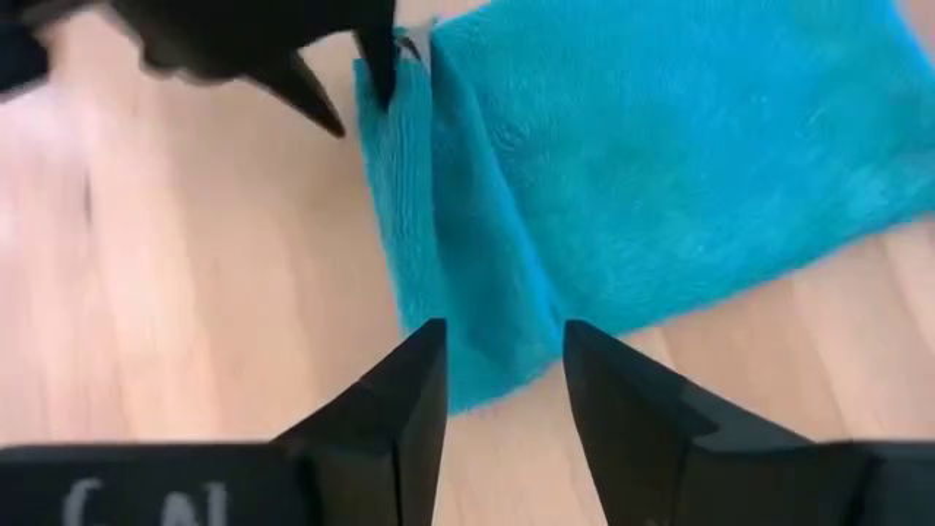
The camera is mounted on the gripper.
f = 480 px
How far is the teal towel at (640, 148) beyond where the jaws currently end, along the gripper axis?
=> Approximately 9.3 cm.
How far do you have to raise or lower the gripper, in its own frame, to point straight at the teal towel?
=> Up: 3.3 cm.
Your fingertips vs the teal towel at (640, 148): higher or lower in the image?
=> Lower.
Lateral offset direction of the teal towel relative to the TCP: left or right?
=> Right.
